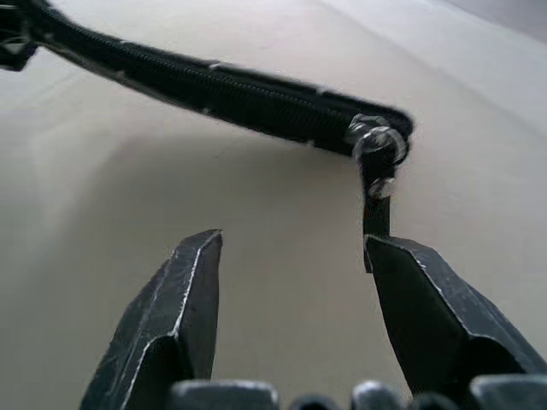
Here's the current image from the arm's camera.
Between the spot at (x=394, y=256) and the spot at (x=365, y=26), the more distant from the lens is the spot at (x=365, y=26).
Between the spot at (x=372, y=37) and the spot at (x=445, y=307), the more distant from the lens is the spot at (x=372, y=37).
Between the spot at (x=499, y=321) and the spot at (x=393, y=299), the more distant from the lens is the spot at (x=393, y=299).
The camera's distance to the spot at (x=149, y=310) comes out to 62 millimeters.
